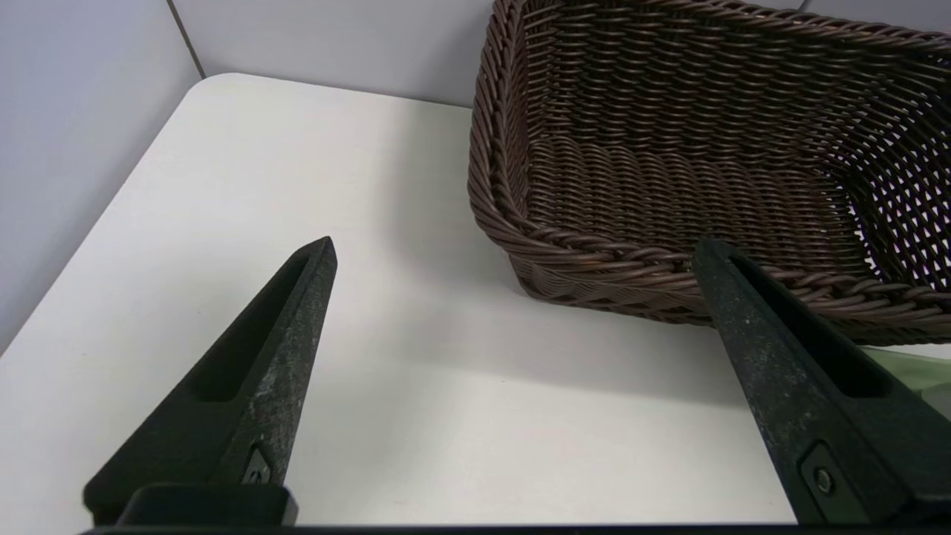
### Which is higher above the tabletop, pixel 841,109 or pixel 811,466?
pixel 811,466

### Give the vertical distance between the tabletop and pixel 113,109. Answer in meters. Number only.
0.031

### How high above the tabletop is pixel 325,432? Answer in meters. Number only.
0.000

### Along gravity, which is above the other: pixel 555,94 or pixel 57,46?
pixel 57,46

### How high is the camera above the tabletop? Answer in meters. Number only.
0.249

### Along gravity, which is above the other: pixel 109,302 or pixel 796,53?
pixel 796,53

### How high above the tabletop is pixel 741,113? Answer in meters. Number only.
0.047

